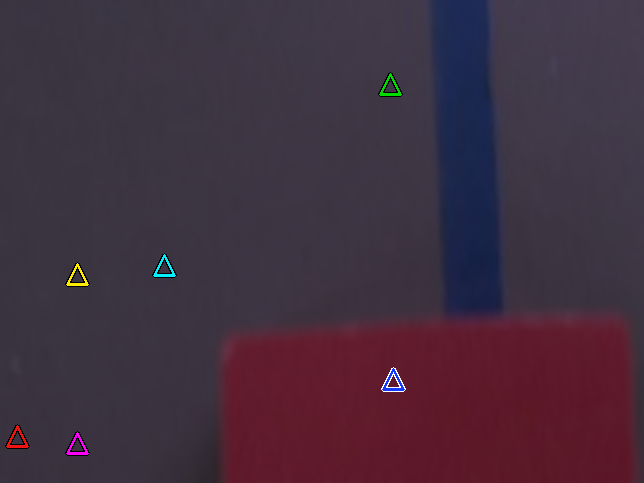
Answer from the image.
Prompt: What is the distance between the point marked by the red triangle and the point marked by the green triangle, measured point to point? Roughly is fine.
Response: 3 in

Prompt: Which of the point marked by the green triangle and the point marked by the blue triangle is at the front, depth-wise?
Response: the point marked by the blue triangle

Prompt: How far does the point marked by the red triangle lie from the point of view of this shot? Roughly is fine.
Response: 7 in

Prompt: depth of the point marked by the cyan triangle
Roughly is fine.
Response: 7 in

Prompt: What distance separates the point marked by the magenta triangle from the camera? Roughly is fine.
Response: 7 in

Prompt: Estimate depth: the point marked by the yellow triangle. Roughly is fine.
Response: 7 in

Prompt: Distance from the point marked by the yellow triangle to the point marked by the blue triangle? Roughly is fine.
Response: 3 in

